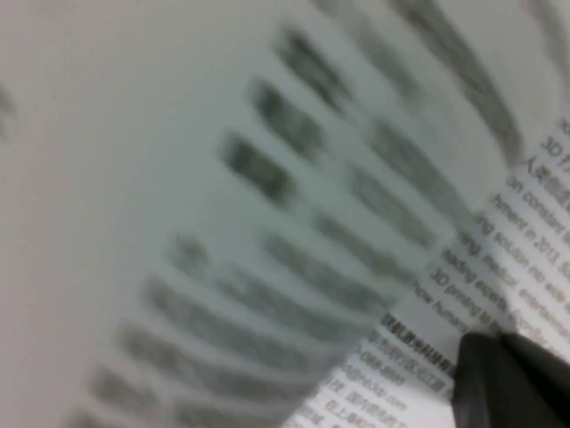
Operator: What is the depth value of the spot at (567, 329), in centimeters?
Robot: 11.6 centimeters
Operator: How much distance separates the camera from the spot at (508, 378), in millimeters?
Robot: 91 millimeters
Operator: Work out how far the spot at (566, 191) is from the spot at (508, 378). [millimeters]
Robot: 45 millimeters
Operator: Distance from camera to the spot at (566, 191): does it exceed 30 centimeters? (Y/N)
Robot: N
